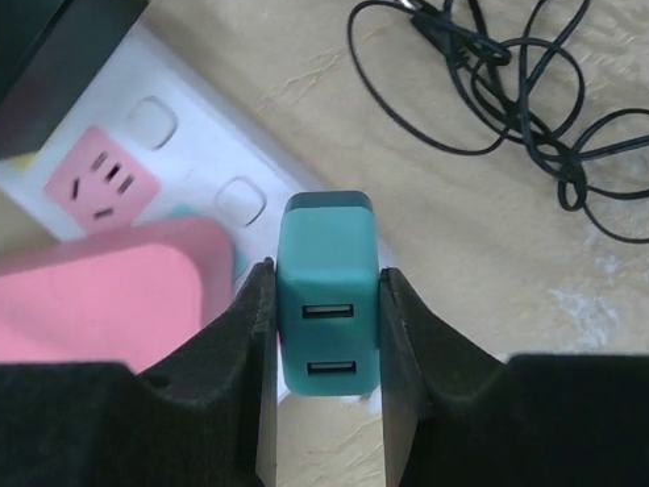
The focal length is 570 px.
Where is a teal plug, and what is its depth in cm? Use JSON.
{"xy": [328, 269], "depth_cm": 14.1}
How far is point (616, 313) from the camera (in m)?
0.230
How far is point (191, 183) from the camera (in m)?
0.205
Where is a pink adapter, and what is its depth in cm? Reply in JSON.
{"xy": [107, 296], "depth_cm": 18.2}
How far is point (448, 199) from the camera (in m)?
0.228
